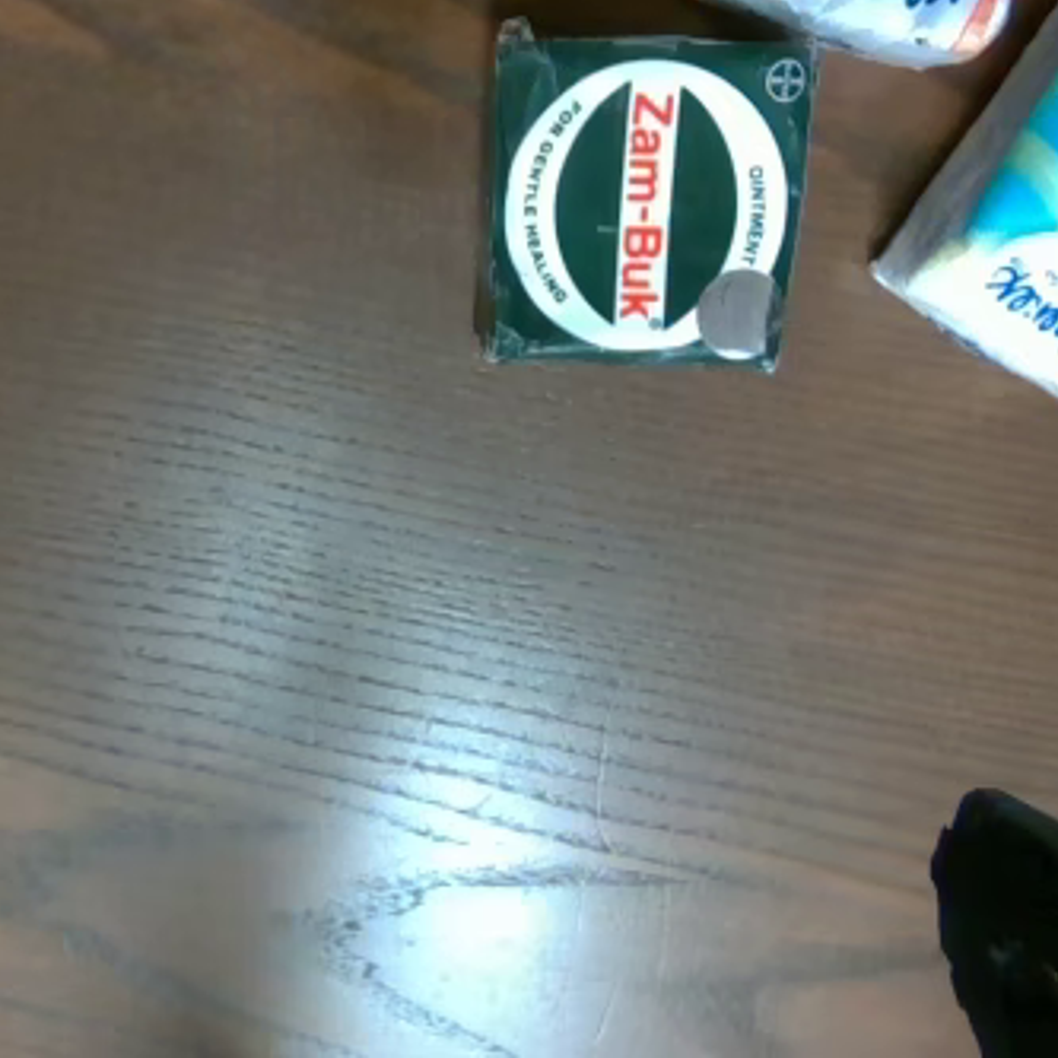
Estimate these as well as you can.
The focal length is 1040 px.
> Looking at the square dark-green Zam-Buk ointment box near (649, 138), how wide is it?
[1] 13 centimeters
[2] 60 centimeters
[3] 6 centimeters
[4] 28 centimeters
[3]
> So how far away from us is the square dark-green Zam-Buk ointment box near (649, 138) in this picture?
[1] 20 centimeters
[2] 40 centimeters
[1]
